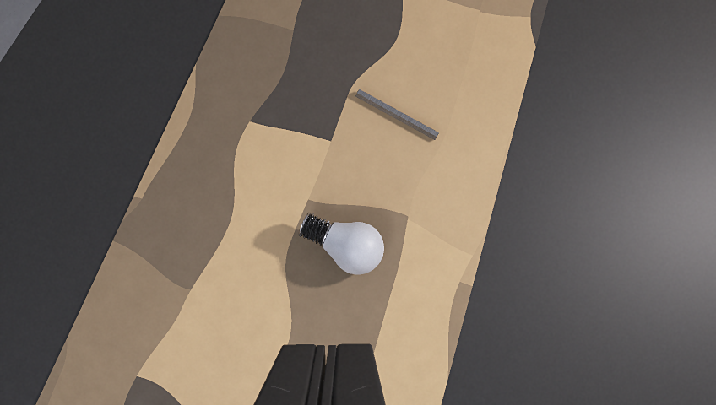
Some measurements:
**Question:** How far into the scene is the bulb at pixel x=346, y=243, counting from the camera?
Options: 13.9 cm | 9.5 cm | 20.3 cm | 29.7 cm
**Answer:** 29.7 cm

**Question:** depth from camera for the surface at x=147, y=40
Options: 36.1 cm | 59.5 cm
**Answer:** 36.1 cm

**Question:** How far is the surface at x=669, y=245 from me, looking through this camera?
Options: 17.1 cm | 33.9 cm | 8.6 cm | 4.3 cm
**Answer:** 33.9 cm

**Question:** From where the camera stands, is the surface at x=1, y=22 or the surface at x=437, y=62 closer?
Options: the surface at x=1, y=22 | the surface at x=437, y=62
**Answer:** the surface at x=437, y=62

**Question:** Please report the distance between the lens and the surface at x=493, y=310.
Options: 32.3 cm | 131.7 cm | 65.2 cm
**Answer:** 32.3 cm

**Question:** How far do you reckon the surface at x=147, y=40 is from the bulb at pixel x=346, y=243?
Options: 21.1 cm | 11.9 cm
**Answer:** 21.1 cm

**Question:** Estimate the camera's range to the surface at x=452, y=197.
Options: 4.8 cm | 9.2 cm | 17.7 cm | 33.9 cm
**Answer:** 33.9 cm

